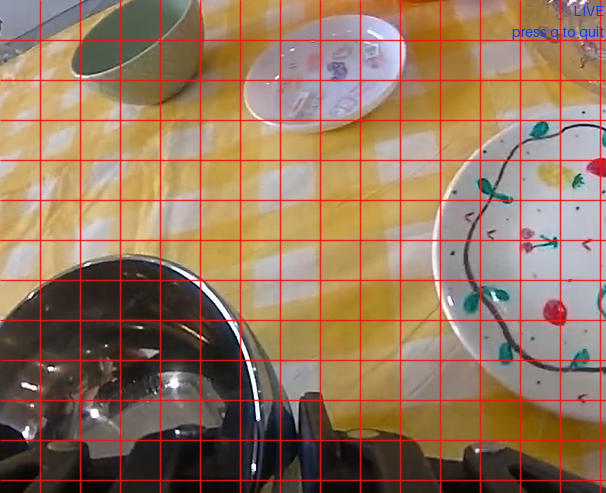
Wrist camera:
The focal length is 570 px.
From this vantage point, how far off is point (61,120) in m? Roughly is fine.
0.42 metres
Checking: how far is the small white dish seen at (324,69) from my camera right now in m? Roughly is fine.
0.33 metres
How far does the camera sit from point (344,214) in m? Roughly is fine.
0.27 metres
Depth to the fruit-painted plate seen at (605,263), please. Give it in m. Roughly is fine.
0.20 metres
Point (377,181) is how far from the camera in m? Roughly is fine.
0.27 metres
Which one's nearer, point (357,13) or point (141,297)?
point (141,297)
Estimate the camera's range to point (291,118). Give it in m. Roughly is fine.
0.31 metres
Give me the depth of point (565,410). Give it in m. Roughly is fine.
0.17 metres
